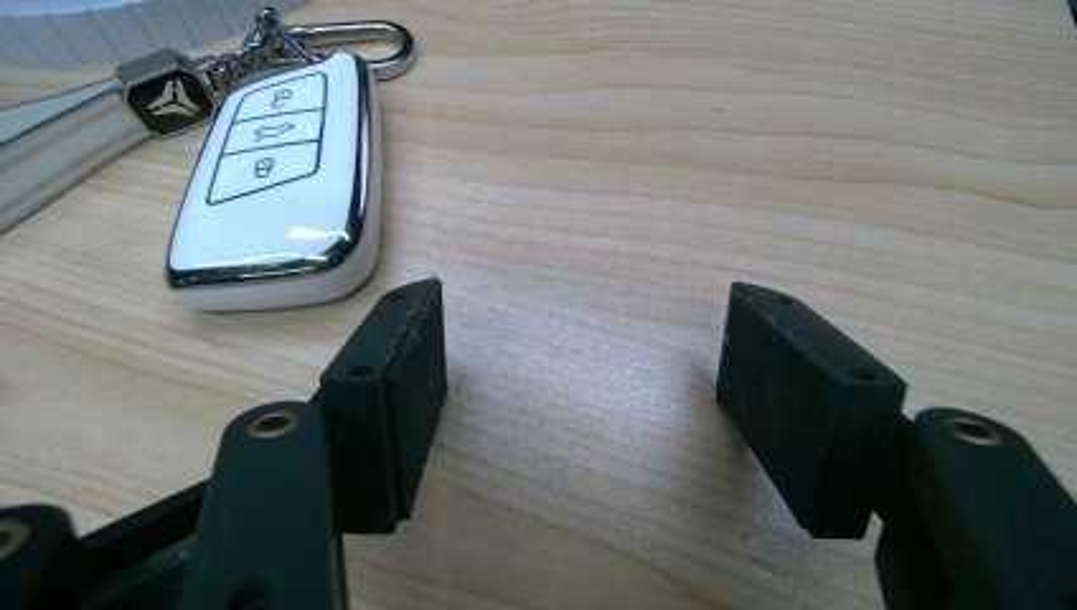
(1) Quick check: the white car key fob near (278, 222) wider than 2cm?
Solution: yes
(2) Checking: how far is the white car key fob near (278, 222) from my camera right now? [centimeters]
Solution: 10.7
